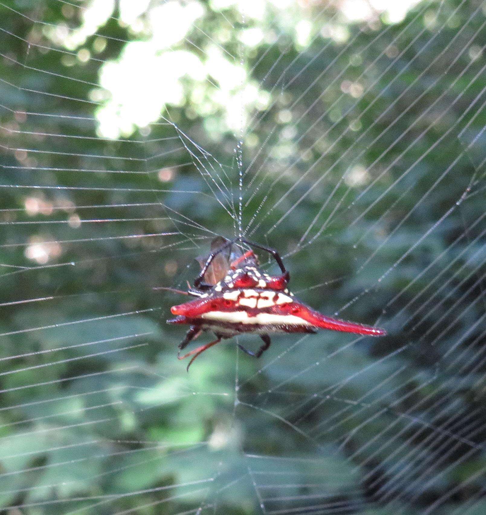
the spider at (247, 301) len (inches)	0.7
